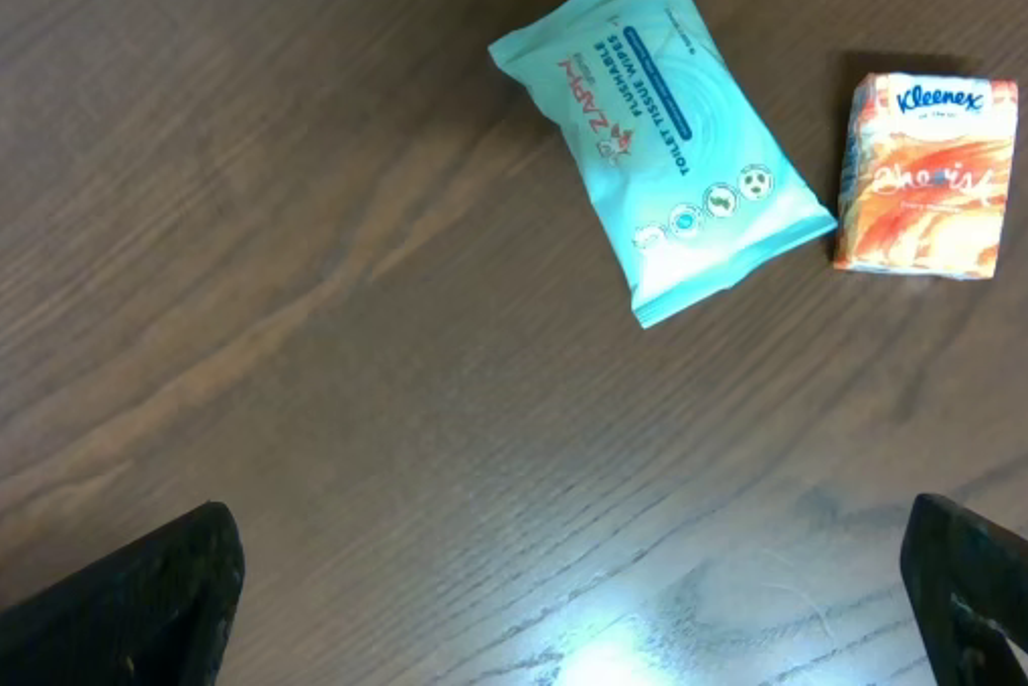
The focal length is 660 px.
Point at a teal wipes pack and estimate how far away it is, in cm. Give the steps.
Pixel: (703, 201)
Edges: (583, 180), (740, 91)
Apparent size = √((740 - 583)² + (180 - 91)²) = 180 px
Real size ≈ 6.9 cm
Depth = focal length × real size / apparent size = 660 × 6.9 / 180 = 25.3 cm
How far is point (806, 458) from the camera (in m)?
0.270
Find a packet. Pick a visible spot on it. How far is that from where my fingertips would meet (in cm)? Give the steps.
Where the fingertips would meet: pixel (559, 560), depth ≈ 9.5 cm
Packet: pixel (933, 122), depth ≈ 23.9 cm
Ahead = object depth - fingertip depth = 23.9 - 9.5 = 14.4 cm
Right of the fingertips ≈ 13.7 cm
Down from the fingertips ≈ -10.7 cm
Distance = √(ahead² + right² + down²) = √(14.4² + 13.7² + (-10.7)²) = 22.6 cm
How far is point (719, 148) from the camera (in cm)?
25.1
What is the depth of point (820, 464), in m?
0.270
